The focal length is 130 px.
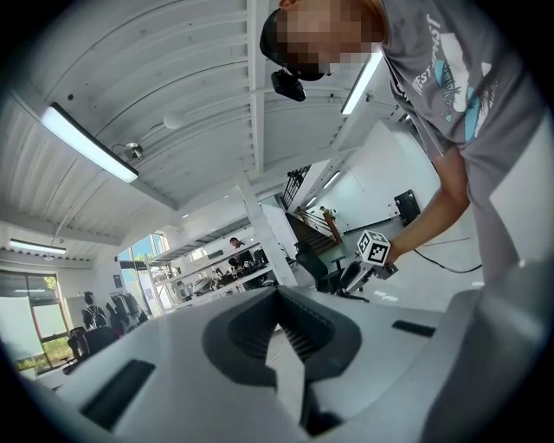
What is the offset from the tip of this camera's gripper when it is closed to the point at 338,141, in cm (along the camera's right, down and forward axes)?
(157.7, -225.9, 292.5)

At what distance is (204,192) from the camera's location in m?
2.666

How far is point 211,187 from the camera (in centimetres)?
270.8

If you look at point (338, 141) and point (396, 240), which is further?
point (338, 141)

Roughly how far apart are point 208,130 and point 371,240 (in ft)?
7.297

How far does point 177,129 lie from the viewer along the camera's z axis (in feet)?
4.048

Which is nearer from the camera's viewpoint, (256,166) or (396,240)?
(396,240)

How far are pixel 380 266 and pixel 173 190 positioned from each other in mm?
3268

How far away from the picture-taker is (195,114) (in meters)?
1.191

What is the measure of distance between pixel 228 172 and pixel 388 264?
2998 mm

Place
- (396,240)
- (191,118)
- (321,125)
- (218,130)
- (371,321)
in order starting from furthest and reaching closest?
1. (321,125)
2. (218,130)
3. (191,118)
4. (396,240)
5. (371,321)

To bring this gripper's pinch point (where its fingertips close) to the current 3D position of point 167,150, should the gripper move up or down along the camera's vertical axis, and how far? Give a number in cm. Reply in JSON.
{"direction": "up", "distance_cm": 111.9}

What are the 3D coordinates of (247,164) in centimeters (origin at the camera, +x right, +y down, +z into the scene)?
(-71.1, -127.1, 268.4)

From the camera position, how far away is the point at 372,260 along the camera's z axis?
0.297 metres

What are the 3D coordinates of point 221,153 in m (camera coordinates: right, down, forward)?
(-1.041, -1.235, 2.059)

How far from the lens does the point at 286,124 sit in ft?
6.732

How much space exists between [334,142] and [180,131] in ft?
11.623

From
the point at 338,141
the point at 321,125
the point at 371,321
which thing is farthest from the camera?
the point at 338,141

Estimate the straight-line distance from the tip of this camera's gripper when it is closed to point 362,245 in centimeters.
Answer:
33.3

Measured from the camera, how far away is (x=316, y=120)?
7.171 ft

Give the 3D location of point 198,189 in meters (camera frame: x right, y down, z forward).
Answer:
(-1.845, -0.767, 2.655)

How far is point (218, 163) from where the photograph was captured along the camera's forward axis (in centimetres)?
226.3

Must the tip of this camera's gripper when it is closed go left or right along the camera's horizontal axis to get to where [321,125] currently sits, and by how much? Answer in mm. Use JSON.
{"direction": "right", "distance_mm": 903}

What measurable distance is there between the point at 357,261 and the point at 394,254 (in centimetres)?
11.2

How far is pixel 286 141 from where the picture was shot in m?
2.521

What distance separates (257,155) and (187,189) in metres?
1.679

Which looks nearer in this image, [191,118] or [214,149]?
[191,118]
